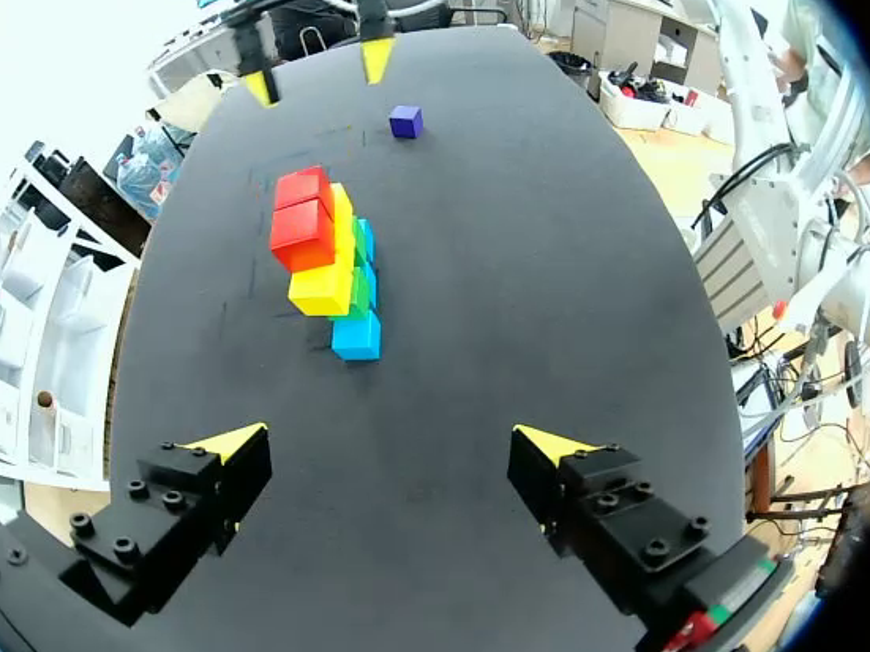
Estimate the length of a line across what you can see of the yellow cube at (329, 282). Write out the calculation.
True size: about 3.8 cm
Endpoints: (291, 282), (351, 282)
Size in the image = 351 - 291 = 60 px
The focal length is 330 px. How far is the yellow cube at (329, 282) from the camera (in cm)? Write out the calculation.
Depth = focal length * true size / size in the image = 330 * 3.8 / 60 = 20.9 cm
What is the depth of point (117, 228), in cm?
141.3
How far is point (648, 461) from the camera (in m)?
0.180
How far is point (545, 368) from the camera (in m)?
0.232
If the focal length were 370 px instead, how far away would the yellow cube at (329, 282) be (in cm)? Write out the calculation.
Depth = focal length * true size / size in the image = 370 * 3.8 / 60 = 23.4 cm
